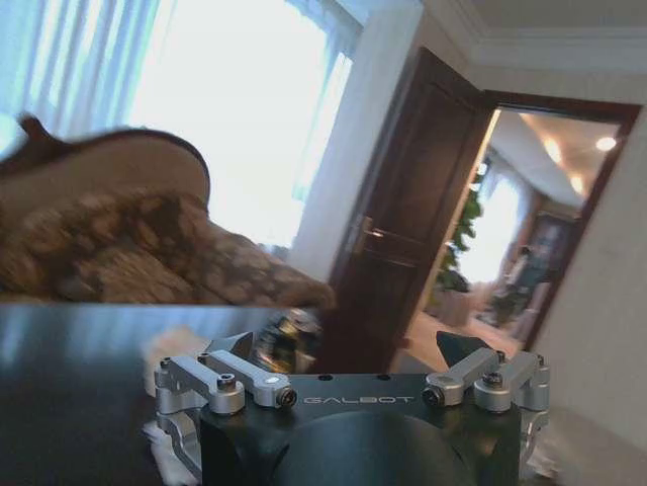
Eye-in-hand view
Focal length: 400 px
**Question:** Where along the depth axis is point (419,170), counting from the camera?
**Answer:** 2.51 m.

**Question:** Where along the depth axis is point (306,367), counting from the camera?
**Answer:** 0.59 m.

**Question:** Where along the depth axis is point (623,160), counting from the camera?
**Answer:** 2.16 m.

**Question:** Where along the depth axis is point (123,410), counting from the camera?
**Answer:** 0.41 m.

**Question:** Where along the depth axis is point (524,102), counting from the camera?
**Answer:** 2.57 m.

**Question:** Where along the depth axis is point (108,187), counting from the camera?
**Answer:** 1.58 m.

